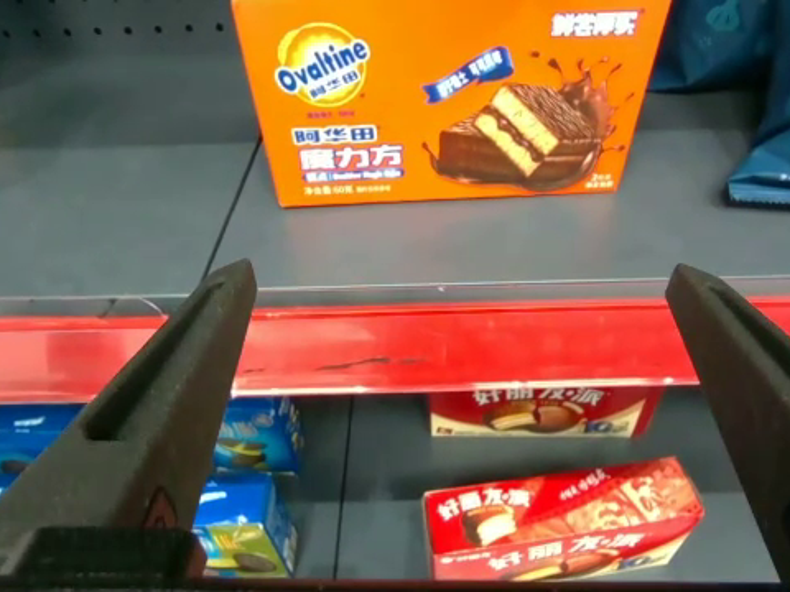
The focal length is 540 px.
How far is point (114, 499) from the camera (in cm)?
6.5
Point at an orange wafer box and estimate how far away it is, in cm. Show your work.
Pixel: (591, 523)
Opposite edges: (430, 545), (701, 507)
Apparent span = sqrt((701 - 430)^2 + (545 - 507)^2) = 274 px
Actual span ≈ 24.7 cm
Depth = focal length * actual span / apparent span = 540 * 24.7 / 274 = 48.7 cm
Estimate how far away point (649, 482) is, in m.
0.494
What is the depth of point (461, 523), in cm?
46.8
